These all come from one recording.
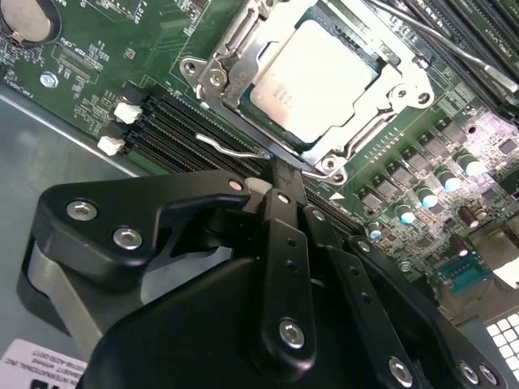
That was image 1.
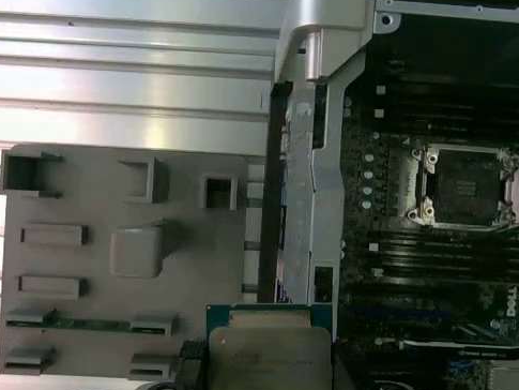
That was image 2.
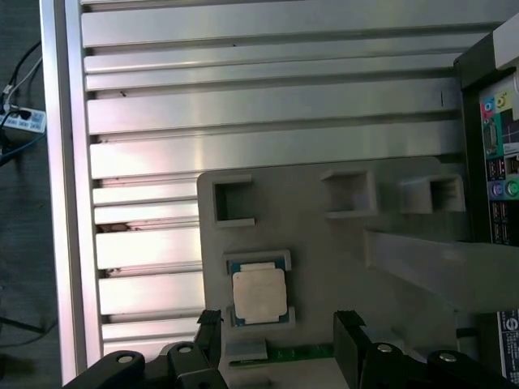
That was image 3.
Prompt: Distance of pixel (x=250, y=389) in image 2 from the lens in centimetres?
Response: 14.3

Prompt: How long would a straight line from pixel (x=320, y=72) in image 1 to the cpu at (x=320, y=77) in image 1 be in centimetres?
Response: 0.2

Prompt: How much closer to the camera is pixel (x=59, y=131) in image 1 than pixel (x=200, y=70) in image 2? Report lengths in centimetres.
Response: 23.1

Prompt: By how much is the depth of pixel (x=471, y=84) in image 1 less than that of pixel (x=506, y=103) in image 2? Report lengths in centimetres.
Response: 24.3

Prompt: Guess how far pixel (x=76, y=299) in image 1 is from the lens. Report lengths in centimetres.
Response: 6.5

